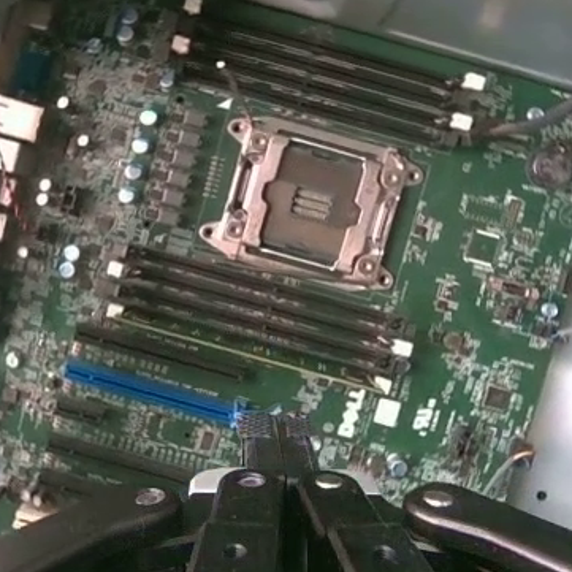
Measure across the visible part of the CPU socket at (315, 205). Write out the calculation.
True size ≈ 8.4 cm
Opposite edges: (232, 184), (390, 225)
Size in the image = √((390 − 232)² + (225 − 184)²) = 163 px
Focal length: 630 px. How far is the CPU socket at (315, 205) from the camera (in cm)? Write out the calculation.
Depth = focal length × true size ÷ size in the image = 630 × 8.4 ÷ 163 = 32.5 cm
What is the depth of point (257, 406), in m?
0.330
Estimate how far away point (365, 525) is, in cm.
9.3
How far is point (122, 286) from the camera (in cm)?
31.4
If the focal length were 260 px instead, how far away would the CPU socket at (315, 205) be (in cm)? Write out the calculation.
Depth = focal length × true size ÷ size in the image = 260 × 8.4 ÷ 163 = 13.4 cm
